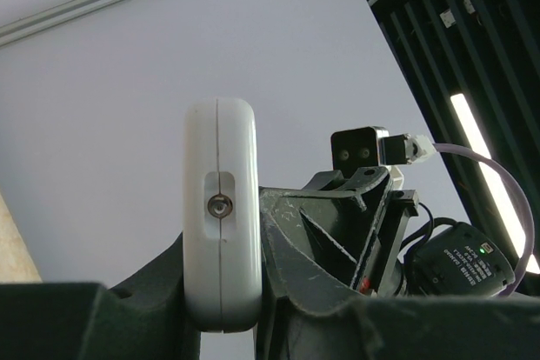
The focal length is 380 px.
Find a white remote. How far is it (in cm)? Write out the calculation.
Location: (223, 284)
Endpoints: (218, 98), (223, 331)
Apparent size = sqrt((223 - 218)**2 + (331 - 98)**2) = 233 px
Actual size ~ 5.4 cm
Distance = focal length * actual size / apparent size = 380 * 5.4 / 233 = 8.8 cm
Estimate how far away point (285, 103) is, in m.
0.882
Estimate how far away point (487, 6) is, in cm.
185.4
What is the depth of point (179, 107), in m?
0.849
